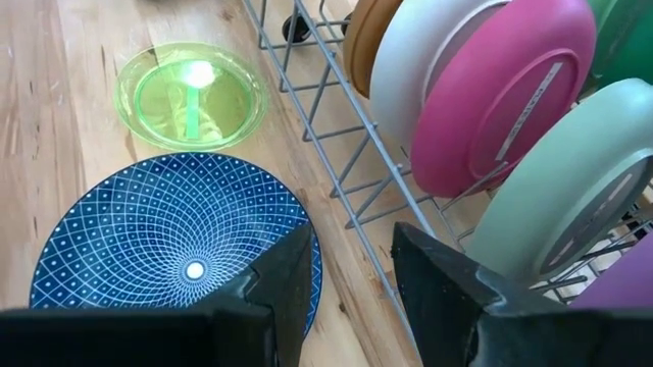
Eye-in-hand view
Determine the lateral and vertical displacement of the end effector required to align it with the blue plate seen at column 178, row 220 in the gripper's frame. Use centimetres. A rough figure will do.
14 left, 8 down
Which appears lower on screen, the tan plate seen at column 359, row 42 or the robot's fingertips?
the robot's fingertips
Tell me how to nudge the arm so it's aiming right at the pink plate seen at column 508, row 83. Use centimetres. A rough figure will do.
12 right, 4 up
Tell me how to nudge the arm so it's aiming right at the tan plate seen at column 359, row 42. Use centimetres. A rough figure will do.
2 right, 7 up
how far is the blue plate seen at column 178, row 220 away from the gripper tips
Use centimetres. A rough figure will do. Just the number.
23
